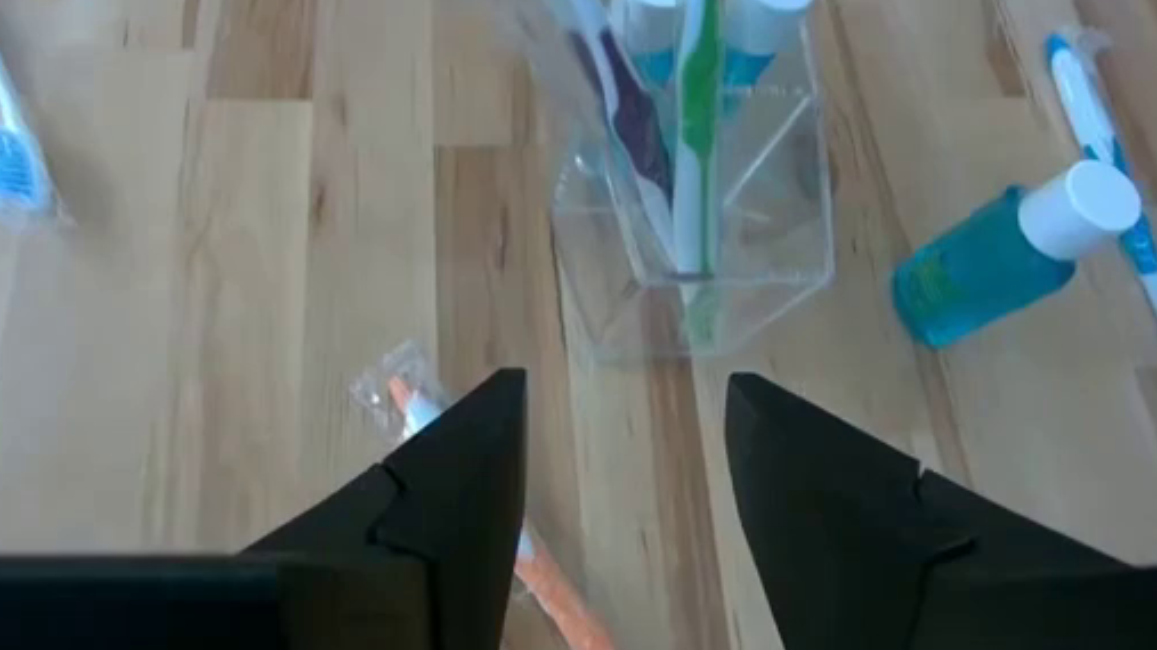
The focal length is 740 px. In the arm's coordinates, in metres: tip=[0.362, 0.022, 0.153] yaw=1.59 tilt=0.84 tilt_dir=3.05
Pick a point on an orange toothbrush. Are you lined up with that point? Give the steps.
Orange toothbrush: at (564, 612)
Going straight down, the gripper lands at: (553, 553)
Error right in the image ~ 0.005 m
Error up in the image ~ -0.017 m
Image right, in the arm's axes = (cos(yaw), sin(yaw)) = (cos(1.59), sin(1.59)) = (-0.019, 1.000)
Image up, in the arm's axes = (-sin(yaw), cos(yaw)) = (-1.000, -0.019)
Move = error right * image right + error up * image up = 0.005 * (-0.019, 1.000) + (-0.017) * (-1.000, -0.019) = (0.017, 0.005) m
New position = tip + move = (0.362, 0.022) + (0.017, 0.005) = (0.379, 0.027) m
Length of the move = sqrt(0.017**2 + 0.005**2) = 0.018 m
Lined up (within 0.02 m)? 0.018 < 0.02, so yes
